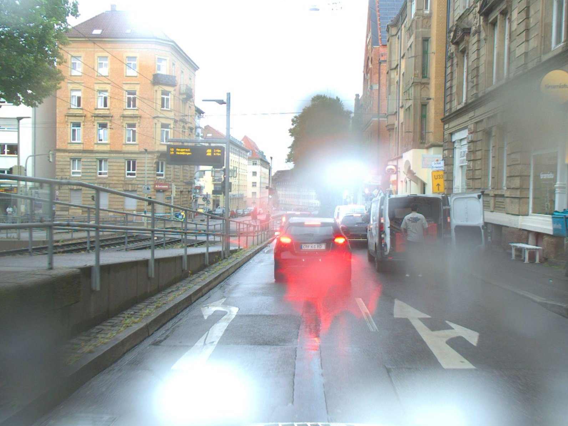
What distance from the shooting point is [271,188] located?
43.1 meters

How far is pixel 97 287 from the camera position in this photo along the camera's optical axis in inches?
266

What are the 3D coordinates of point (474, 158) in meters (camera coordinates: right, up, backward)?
(7.42, 2.03, -22.51)

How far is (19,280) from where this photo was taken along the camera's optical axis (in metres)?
5.67

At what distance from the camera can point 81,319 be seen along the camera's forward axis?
6.31m

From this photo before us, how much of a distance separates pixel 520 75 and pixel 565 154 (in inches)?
139

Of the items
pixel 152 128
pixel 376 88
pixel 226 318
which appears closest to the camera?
pixel 226 318

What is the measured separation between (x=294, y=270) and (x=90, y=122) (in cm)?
5783

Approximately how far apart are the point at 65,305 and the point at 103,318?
4.16ft

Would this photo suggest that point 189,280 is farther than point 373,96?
No

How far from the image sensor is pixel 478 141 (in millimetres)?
22421

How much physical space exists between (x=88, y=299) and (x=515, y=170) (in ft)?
48.8

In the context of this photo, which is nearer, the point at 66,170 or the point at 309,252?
the point at 309,252

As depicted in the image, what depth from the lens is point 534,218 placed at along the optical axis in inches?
652

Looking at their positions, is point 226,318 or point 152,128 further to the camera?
point 152,128

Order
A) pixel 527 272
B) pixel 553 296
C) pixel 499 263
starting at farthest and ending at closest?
pixel 499 263 > pixel 527 272 > pixel 553 296

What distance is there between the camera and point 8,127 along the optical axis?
2579 inches

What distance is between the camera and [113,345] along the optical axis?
249 inches

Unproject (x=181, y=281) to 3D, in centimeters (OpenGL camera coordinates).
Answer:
(-199, -127, -1121)

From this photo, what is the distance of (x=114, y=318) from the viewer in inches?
293

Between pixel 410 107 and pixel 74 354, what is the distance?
2978cm

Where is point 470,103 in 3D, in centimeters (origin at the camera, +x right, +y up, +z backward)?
(730, 409, -2262)

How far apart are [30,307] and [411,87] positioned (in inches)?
1205
